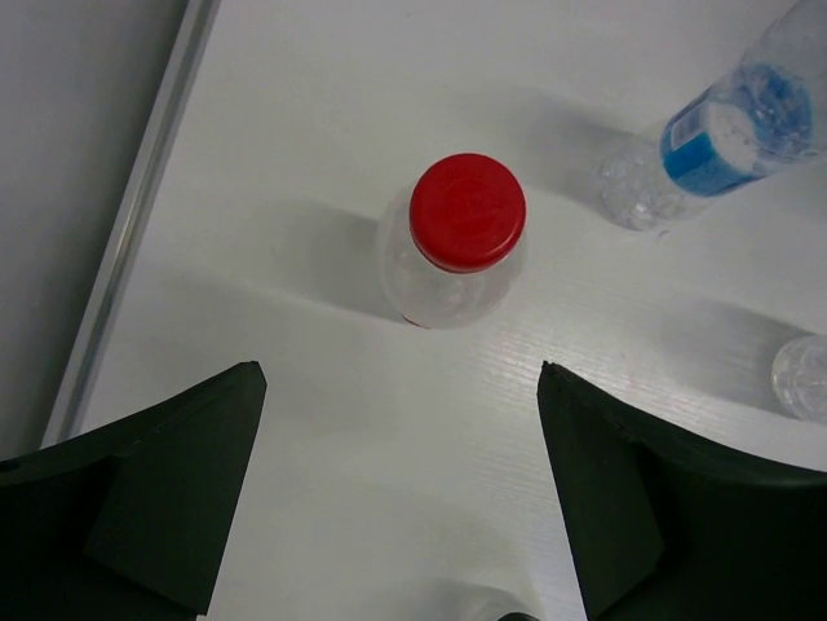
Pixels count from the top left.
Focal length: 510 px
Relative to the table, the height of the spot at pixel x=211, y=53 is 0 millimetres.
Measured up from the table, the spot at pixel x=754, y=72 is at 154 millimetres.
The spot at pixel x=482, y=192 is 227 millimetres above the table.
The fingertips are 206 millimetres off the table.
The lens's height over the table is 356 millimetres.
